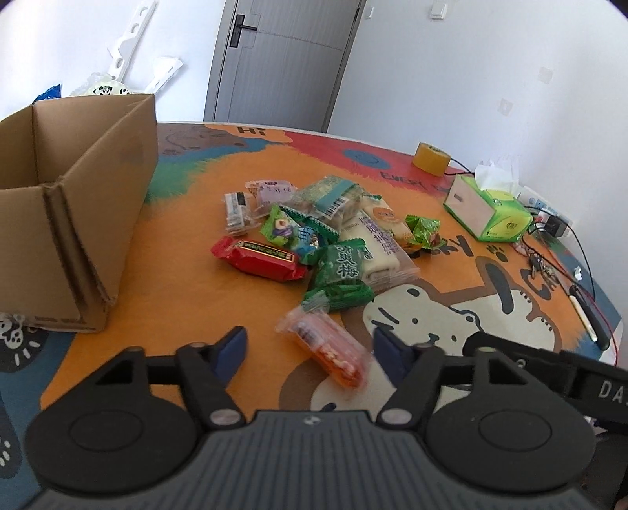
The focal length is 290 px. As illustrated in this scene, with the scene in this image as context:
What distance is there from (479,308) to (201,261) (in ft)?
0.84

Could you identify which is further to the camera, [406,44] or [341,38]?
[341,38]

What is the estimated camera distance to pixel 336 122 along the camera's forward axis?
1.82 meters

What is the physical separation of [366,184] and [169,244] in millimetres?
290

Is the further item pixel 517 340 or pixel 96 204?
pixel 517 340

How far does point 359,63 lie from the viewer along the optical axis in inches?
59.10

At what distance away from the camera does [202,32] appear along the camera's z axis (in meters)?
1.26

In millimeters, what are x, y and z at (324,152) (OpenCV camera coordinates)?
(24, -193, 484)

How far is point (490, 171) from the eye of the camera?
1.204 feet

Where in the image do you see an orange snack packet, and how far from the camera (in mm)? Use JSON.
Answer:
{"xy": [326, 349], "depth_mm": 155}

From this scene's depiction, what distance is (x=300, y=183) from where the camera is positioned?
356 millimetres

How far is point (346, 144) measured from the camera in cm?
56.5

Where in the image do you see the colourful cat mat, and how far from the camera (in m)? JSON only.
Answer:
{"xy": [177, 283], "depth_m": 0.189}

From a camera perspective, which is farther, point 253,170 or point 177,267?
point 253,170

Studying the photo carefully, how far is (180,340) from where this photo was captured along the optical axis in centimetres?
15.6

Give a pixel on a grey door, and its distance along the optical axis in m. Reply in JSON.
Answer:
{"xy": [283, 59], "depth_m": 1.541}

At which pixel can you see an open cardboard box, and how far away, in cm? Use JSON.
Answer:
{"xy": [75, 196], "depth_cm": 9.3}

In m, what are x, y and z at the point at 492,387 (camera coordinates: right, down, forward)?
(0.050, 0.034, 0.063)

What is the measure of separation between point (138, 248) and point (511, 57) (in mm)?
1135

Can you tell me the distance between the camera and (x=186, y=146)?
1.246ft

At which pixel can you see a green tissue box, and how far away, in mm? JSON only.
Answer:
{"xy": [491, 208], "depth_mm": 340}

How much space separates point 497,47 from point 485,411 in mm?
1170
